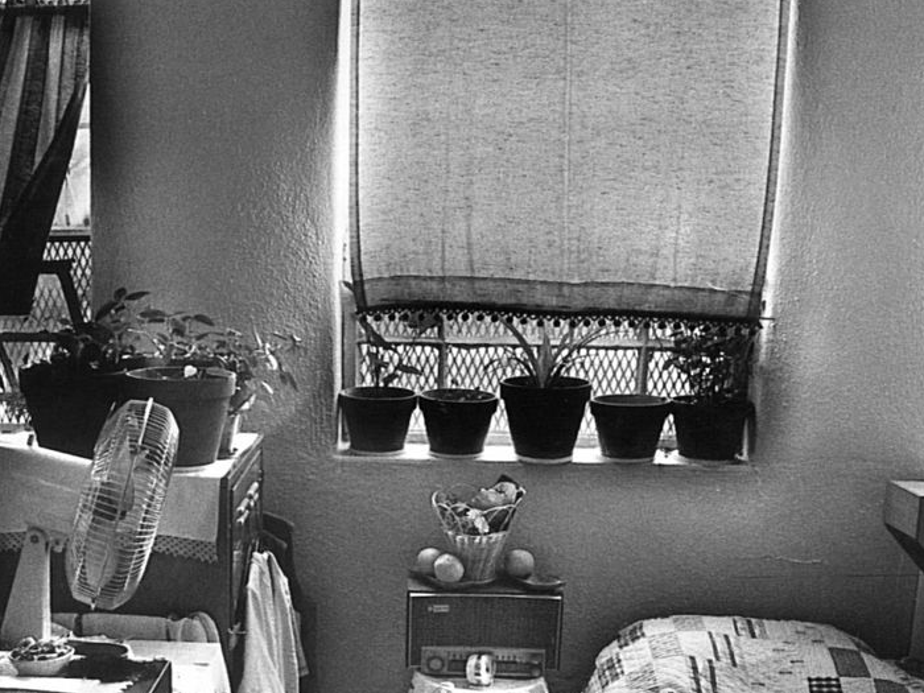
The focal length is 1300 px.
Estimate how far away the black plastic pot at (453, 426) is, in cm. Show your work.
Edge pixels: (417, 401), (499, 401)
Physical span: about 25.6 cm
Span in pixels = 499 - 417 = 82 px
Distance = focal length * physical span / span in pixels = 1300 * 25.6 / 82 = 405.9 cm
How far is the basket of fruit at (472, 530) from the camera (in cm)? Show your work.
Edge pixels: (480, 486), (480, 584)
Physical span: about 29.4 cm
Span in pixels = 584 - 486 = 98 px
Distance = focal length * physical span / span in pixels = 1300 * 29.4 / 98 = 390.0 cm
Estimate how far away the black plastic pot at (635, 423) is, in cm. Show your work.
Edge pixels: (589, 408), (672, 408)
Physical span: about 25.8 cm
Span in pixels = 672 - 589 = 83 px
Distance = focal length * physical span / span in pixels = 1300 * 25.8 / 83 = 404.1 cm
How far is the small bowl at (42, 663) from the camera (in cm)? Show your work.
Edge pixels: (11, 661), (74, 655)
Physical span: about 11.9 cm
Span in pixels = sqrt((74 - 11)^2 + (661 - 655)^2) = 63 px
Distance = focal length * physical span / span in pixels = 1300 * 11.9 / 63 = 245.6 cm
